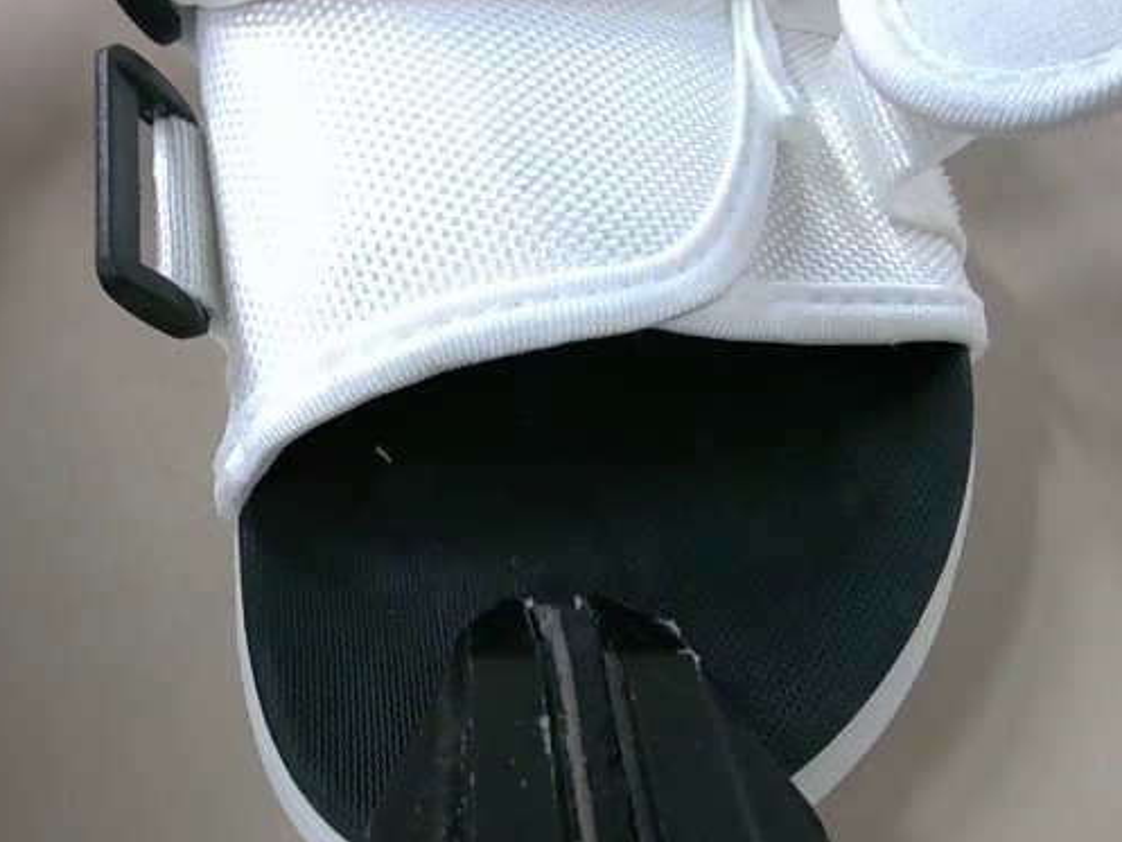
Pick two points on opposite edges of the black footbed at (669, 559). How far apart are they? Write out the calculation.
Real size: about 9.6 cm
Edge pixels: (247, 632), (961, 510)
Size in pixels = sqrt((961 - 247)^2 + (632 - 510)^2) = 724 px
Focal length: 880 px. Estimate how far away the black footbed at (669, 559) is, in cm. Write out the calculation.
Depth = focal length * real size / size in pixels = 880 * 9.6 / 724 = 11.7 cm
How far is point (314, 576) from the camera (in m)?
0.118
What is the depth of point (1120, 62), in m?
0.076
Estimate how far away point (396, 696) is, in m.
0.108
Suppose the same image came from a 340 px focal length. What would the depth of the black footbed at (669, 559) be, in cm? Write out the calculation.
Depth = focal length * real size / size in pixels = 340 * 9.6 / 724 = 4.5 cm
